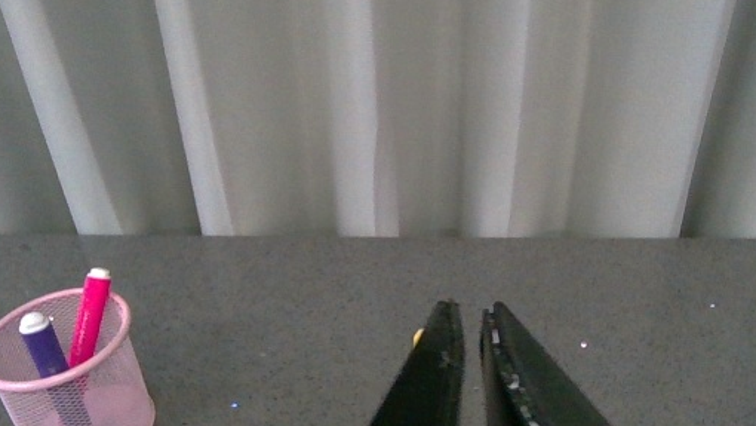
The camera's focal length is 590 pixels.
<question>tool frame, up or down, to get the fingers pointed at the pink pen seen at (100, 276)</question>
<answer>down</answer>
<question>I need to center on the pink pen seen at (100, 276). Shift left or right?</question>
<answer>left</answer>
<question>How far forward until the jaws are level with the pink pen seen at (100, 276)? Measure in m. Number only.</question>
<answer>0.231</answer>
